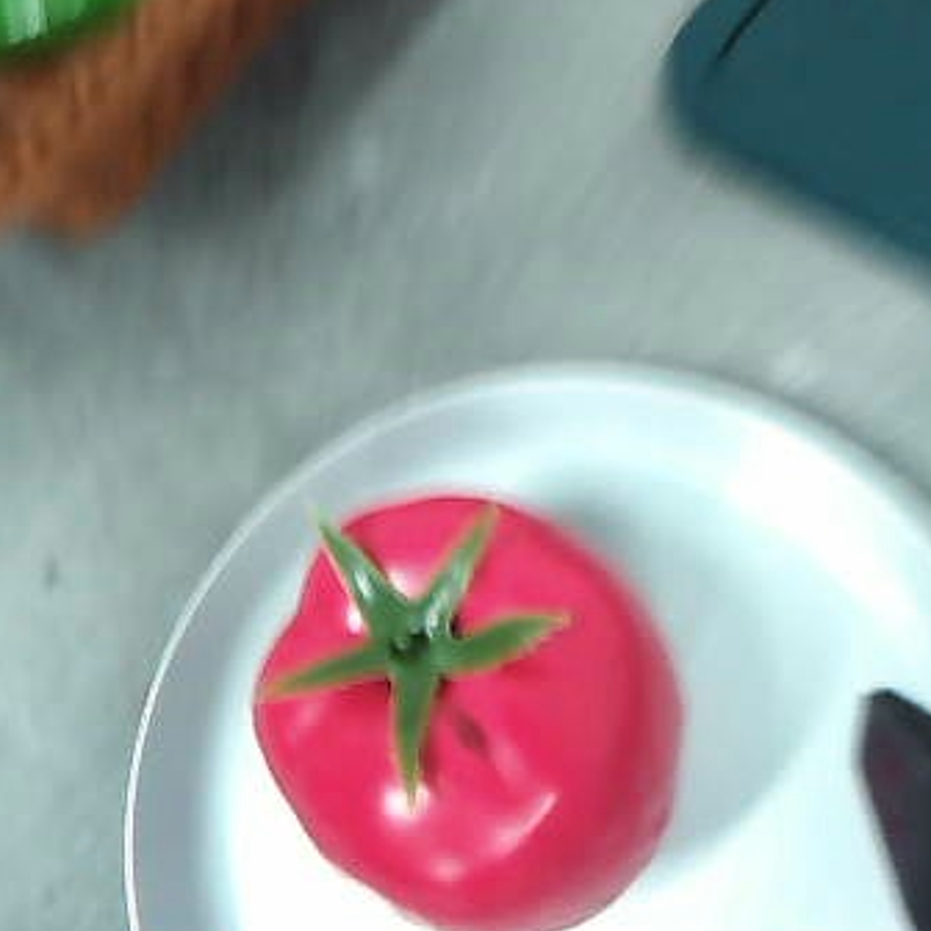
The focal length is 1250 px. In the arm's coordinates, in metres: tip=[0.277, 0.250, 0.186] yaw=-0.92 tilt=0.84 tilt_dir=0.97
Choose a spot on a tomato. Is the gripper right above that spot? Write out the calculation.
Tomato: at (469, 694)
Going straight down, the gripper lands at: (594, 838)
Gap right in the image ≈ -0.018 m
Gap up in the image ≈ 0.023 m
Image right, in the arm's axes = (cos(yaw), sin(yaw)) = (cos(-0.92), sin(-0.92)) = (0.606, -0.796)
Image up, in the arm's axes = (-sin(yaw), cos(yaw)) = (0.796, 0.606)
Move = gap right · image right + gap up · image up = -0.018 · (0.606, -0.796) + 0.023 · (0.796, 0.606) = (0.007, 0.028) m
New position = tip + move = (0.277, 0.250) + (0.007, 0.028) = (0.284, 0.278) m
Length of the move = √(0.007² + 0.028²) = 0.029 m
Lined up (within 0.02 m)? 0.029 ≥ 0.02, so no
